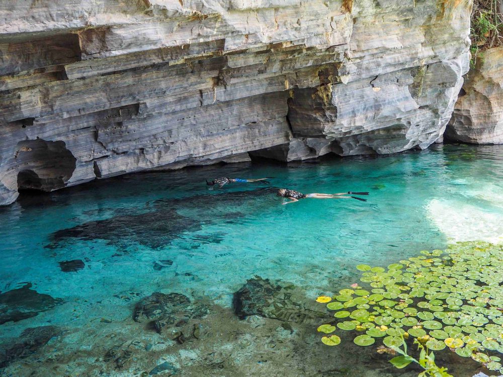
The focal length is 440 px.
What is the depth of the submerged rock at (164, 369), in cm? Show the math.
Edges: (149, 371), (177, 370)
True size ≈ 27.1 cm
Size in the image = √((177 - 149)² + (371 - 370)²) = 28 px
Distance from the camera = focal length × true size / size in the image = 440 × 27.1 / 28 = 425.9 cm
